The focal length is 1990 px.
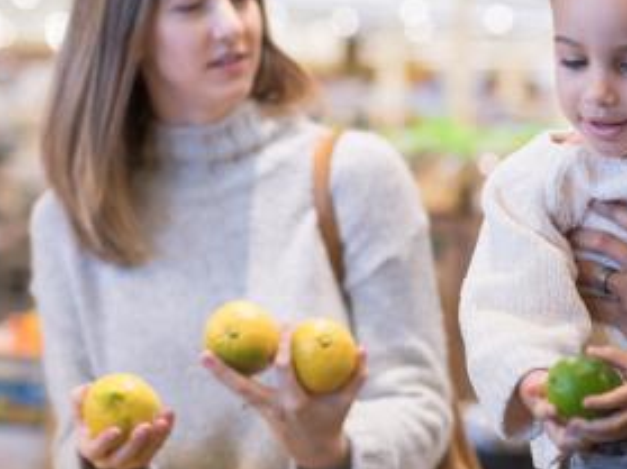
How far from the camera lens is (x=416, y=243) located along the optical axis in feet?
8.66

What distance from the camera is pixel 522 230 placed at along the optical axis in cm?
189

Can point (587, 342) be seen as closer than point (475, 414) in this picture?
Yes

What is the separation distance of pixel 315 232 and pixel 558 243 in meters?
0.73

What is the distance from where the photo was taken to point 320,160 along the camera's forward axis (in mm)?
2628

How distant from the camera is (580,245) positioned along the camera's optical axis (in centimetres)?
190

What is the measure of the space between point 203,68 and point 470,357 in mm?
832

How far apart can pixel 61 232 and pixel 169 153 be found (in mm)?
177

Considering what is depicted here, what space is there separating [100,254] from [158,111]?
0.22 meters

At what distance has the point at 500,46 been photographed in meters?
34.4

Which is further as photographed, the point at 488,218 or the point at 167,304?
the point at 167,304

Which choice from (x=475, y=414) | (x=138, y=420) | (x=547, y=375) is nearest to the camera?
(x=547, y=375)

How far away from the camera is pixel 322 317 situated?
2.56 m

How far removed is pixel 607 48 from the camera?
1.85 metres

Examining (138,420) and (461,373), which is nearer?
(138,420)

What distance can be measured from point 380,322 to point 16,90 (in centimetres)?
2504

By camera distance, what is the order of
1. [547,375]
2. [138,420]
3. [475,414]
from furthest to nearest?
[475,414], [138,420], [547,375]

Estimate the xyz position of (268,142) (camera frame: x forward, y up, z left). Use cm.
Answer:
(267, 12, 6)

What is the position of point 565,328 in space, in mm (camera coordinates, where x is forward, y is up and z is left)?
(1843, -88, -234)

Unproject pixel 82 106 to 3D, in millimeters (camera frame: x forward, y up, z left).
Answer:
(2648, 169, 304)

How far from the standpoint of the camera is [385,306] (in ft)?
8.51

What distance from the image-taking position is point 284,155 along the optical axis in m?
2.64

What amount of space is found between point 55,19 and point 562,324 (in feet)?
98.3
